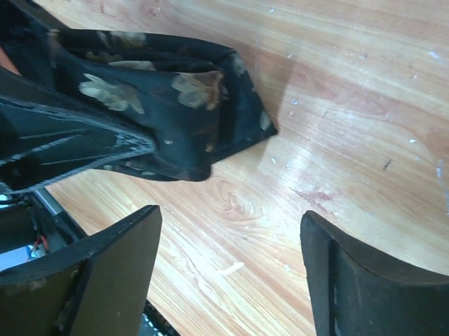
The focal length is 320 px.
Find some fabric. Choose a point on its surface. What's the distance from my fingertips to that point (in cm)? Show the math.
Where the fingertips would meet: at (228, 214), depth ≈ 14.9 cm
Fabric: at (171, 81), depth ≈ 15.2 cm
Ahead = object depth - fingertip depth = 15.2 - 14.9 = 0.3 cm
Right of the fingertips ≈ -2.8 cm
Down from the fingertips ≈ -6.4 cm
Total distance = √(ahead² + right² + down²) = √(0.3² + (-2.8)² + (-6.4)²) = 7.0 cm
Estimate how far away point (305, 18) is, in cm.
17.9
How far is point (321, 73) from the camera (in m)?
0.180
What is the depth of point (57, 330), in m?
0.069
